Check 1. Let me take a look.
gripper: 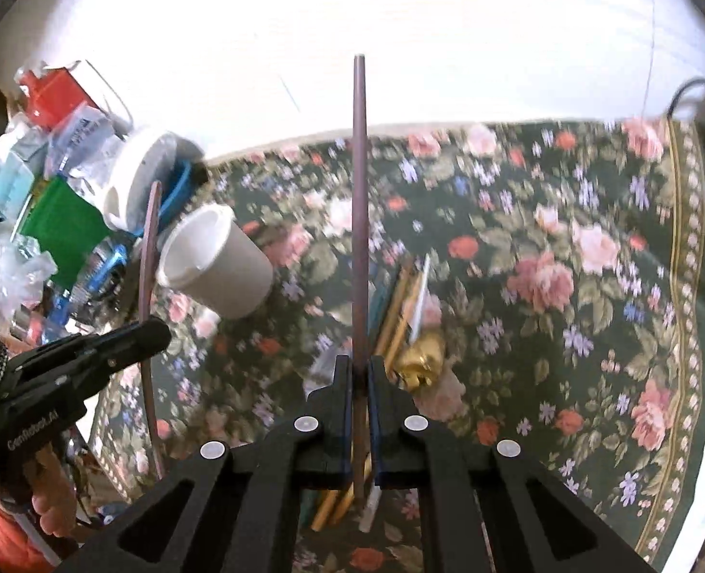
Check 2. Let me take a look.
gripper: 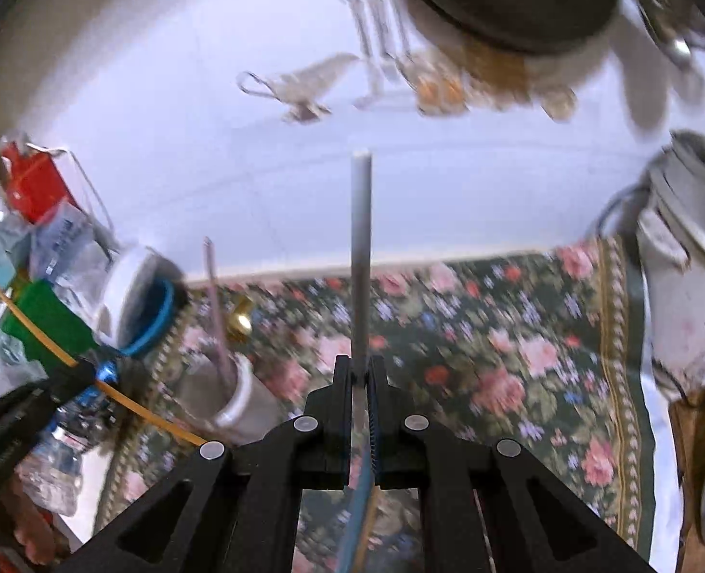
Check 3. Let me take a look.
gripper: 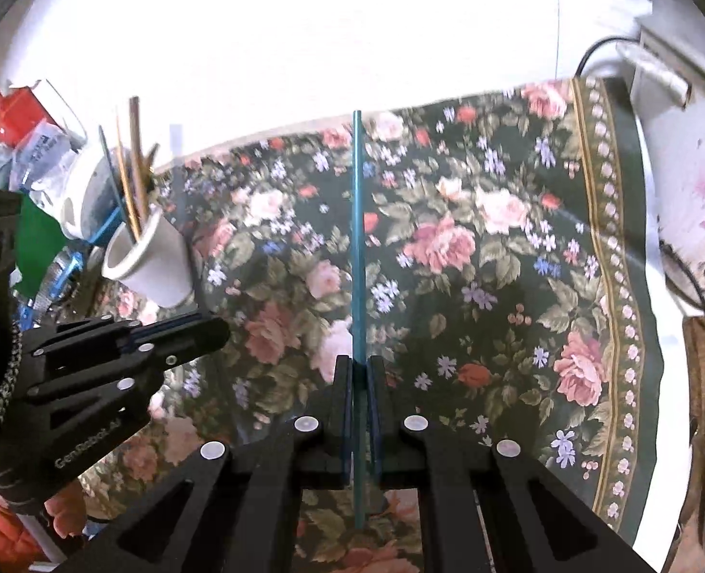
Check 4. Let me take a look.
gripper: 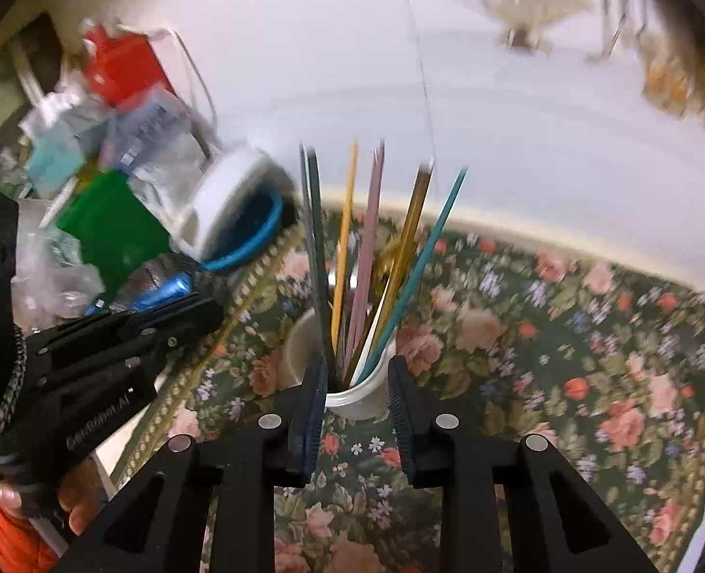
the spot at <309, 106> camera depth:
32.2 cm.
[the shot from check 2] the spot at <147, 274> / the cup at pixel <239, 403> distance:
33.7 cm.
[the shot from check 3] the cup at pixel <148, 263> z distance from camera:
24.3 cm.
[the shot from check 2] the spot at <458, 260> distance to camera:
39.2 cm.
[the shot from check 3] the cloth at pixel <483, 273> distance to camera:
22.5 cm.
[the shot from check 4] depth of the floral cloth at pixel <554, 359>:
25.5 cm.
